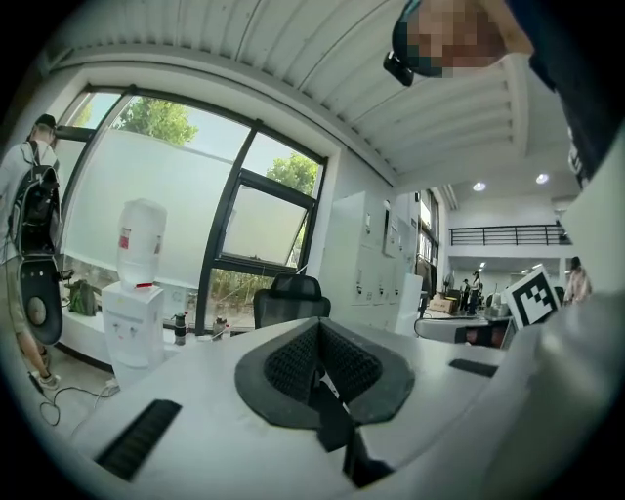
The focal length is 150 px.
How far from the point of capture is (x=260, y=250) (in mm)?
1509

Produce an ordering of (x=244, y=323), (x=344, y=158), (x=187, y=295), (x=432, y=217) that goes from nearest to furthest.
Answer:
1. (x=187, y=295)
2. (x=244, y=323)
3. (x=344, y=158)
4. (x=432, y=217)

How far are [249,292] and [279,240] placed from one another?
63.7 cm

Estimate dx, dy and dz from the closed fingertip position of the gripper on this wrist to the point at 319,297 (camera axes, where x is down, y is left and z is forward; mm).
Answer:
(277, -27, 856)

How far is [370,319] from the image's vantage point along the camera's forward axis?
3.655 feet

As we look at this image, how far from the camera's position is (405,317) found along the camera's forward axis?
1437mm

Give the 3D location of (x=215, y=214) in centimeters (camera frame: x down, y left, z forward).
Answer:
(-28.3, 81.7, 106.2)

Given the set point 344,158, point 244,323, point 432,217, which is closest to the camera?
point 244,323

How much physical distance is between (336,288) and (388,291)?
1.732 ft

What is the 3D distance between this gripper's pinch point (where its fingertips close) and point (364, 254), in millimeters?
1016

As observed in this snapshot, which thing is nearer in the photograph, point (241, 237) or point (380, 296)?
point (380, 296)

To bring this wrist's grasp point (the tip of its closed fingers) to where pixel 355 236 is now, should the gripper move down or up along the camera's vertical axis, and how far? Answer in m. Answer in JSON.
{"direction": "up", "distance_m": 0.141}

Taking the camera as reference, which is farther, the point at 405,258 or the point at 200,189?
the point at 405,258

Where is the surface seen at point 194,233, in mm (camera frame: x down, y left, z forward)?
(-123, 1002, 1030)

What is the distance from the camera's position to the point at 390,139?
150.7 centimetres

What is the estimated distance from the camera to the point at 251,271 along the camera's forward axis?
1284 millimetres

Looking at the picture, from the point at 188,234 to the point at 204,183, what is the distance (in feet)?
1.553

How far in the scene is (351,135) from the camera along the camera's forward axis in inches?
58.16

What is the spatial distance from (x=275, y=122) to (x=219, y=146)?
645 mm

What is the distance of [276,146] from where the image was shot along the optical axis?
4.712 ft

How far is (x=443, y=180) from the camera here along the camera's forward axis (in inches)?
60.20

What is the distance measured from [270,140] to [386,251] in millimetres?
1669

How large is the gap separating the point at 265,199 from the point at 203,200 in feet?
1.928

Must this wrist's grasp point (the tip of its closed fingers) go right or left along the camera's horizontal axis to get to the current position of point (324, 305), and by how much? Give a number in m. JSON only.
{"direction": "right", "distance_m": 0.062}

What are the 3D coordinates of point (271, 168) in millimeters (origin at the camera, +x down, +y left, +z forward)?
(-852, 452, 1416)

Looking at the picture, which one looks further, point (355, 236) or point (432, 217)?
point (432, 217)

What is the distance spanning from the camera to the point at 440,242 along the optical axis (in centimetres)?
463.5
